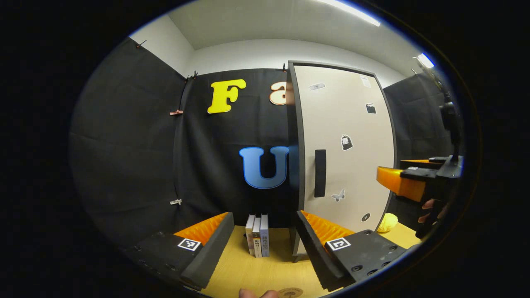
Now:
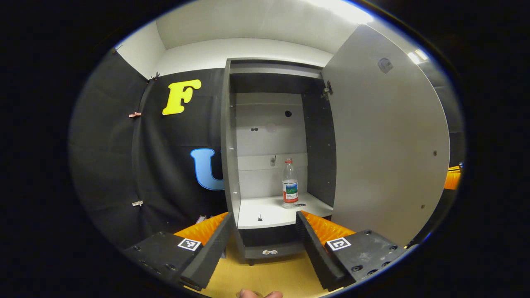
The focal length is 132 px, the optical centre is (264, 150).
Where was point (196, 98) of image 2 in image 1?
[241, 97]
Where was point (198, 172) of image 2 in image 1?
[246, 171]
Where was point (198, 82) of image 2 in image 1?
[242, 82]
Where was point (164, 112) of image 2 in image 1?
[209, 111]
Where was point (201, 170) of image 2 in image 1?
[249, 169]
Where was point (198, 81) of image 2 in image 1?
[242, 80]
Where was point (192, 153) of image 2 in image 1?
[240, 152]
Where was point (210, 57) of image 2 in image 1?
[247, 57]
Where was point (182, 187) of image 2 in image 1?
[229, 185]
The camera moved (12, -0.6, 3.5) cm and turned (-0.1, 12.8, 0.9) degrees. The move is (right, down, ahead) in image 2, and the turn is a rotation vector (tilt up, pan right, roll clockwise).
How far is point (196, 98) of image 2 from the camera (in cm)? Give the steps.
In image 1: (241, 97)
Lens distortion: too large to triangulate
Depth ~ 72.9 cm
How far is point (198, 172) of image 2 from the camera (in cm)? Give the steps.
In image 1: (246, 171)
Lens distortion: too large to triangulate
Depth ~ 69.9 cm
